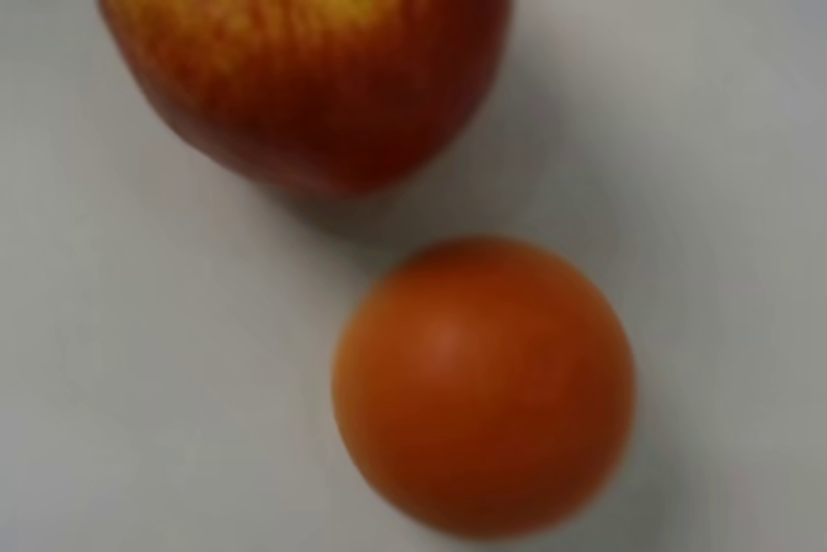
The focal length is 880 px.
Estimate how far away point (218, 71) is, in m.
0.16
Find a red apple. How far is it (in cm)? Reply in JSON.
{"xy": [311, 95], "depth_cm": 15.7}
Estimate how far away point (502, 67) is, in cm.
23.0
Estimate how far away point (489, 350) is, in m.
0.18
